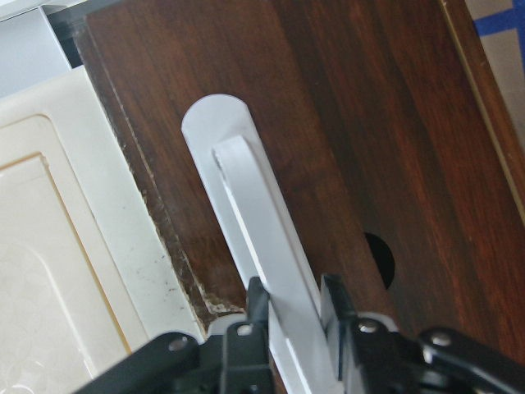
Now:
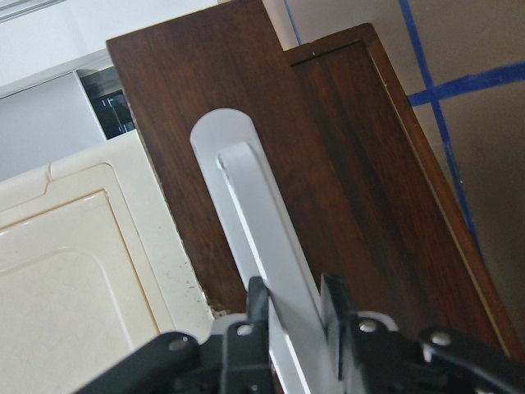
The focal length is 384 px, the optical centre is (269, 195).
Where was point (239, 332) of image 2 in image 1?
on the gripper
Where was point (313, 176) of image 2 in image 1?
moved
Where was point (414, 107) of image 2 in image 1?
[486, 37]
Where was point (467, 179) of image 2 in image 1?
out of view
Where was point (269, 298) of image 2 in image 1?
moved
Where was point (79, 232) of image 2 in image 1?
[8, 215]
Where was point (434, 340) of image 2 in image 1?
on the gripper
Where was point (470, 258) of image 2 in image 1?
out of view
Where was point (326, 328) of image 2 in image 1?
moved
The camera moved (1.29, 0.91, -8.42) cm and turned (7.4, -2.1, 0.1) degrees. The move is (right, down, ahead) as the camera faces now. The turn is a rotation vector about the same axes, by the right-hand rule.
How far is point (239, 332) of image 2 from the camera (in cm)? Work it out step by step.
In image 1: it moves with the camera, so can't triangulate
Depth by eye ≈ 10.7 cm
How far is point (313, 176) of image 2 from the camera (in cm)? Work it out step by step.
In image 1: it moved, so can't triangulate
Depth by eye ≈ 18.7 cm
